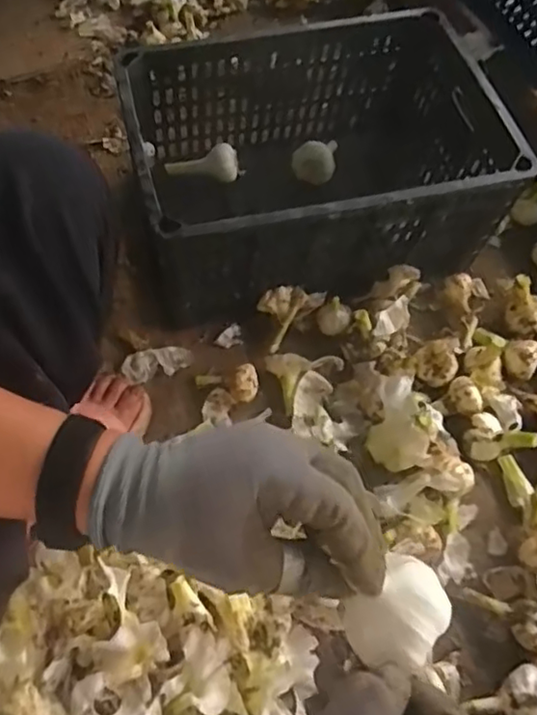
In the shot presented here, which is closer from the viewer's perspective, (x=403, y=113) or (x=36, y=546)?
(x=36, y=546)

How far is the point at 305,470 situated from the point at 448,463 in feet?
1.598

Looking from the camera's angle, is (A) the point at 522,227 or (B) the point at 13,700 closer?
(B) the point at 13,700

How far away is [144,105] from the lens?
0.807 meters

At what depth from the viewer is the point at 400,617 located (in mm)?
322

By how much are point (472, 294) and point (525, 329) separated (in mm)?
86

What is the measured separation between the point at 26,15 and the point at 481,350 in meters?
1.063

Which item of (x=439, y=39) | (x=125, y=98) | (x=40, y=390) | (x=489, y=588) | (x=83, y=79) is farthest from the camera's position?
(x=83, y=79)

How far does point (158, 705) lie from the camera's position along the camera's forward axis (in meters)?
0.607

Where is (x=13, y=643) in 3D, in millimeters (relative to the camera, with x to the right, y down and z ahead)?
(-235, 260, 569)

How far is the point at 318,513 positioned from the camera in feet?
0.974

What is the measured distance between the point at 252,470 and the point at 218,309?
1.820 ft

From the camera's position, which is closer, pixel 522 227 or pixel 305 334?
pixel 305 334

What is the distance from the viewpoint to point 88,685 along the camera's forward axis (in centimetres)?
57.3

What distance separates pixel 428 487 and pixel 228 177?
50.4cm

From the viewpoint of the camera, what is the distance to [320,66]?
0.845m

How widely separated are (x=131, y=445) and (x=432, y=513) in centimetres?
50.3

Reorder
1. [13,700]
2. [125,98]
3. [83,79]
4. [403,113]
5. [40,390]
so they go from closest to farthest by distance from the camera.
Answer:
[40,390], [13,700], [125,98], [403,113], [83,79]

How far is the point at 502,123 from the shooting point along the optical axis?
2.497 ft

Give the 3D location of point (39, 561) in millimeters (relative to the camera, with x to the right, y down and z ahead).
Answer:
(-229, 200, 608)

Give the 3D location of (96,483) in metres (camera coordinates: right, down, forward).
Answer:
(-0.088, 0.063, 0.308)

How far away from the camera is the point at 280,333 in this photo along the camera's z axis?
814 mm

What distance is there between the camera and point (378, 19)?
2.664ft
